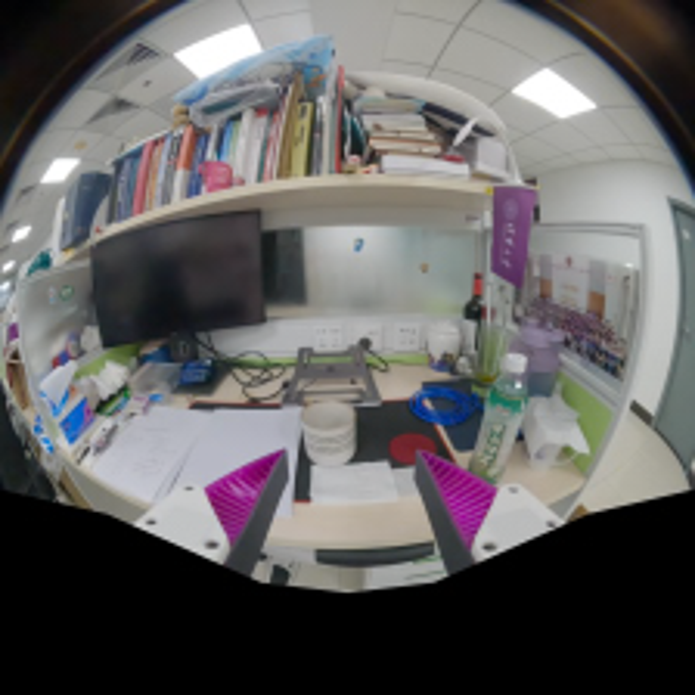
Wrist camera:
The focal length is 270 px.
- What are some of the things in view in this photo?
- There are books on a shelf, a monitor, papers, a white cup-like container, a coil of blue cable, a plastic bottle, tissues and a group photo.
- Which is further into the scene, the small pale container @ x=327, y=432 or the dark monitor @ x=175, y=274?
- the dark monitor
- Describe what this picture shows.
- It shows a wide-angle view of a cluttered office desk beneath a full shelf, with two purple-lined gripper fingers reaching in from the bottom.
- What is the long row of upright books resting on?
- The books are resting on a pale shelf above the desk.
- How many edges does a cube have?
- Twelve edges
